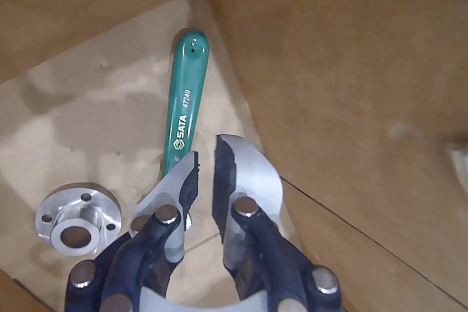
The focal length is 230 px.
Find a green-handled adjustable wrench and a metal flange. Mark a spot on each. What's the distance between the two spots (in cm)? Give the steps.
Green-handled adjustable wrench: pixel (191, 58), depth: about 17.0 cm
Metal flange: pixel (78, 219), depth: about 17.6 cm
Difference across the image: about 14.6 cm
Depth difference = 17.6 - 17.0 = 0.6 cm
Distance = sqrt(difference across the image^2 + depth difference^2) = sqrt(14.6^2 + 0.6^2) = 14.6 cm
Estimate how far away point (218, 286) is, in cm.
26.8
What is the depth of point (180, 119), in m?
0.184
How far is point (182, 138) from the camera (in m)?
0.190
